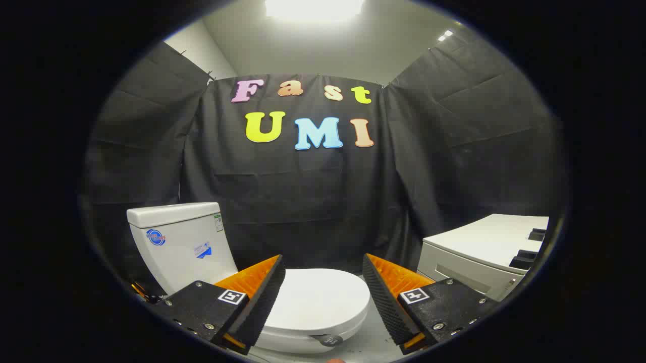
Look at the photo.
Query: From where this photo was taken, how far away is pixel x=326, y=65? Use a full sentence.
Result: From the viewpoint of this photo, pixel x=326, y=65 is 162.8cm away.
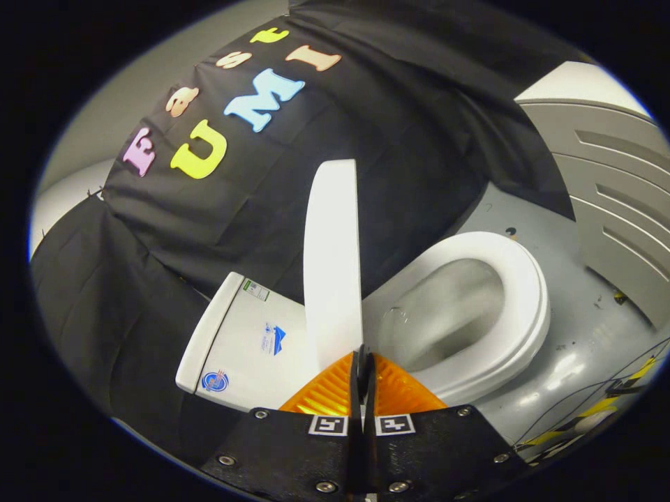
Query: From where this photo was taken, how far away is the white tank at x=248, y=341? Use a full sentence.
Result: From the viewpoint of this photo, the white tank at x=248, y=341 is 39.8cm away.
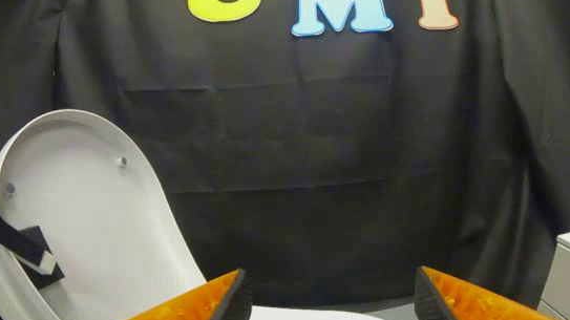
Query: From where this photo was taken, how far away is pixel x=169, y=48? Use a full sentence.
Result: From the viewpoint of this photo, pixel x=169, y=48 is 112.2cm away.
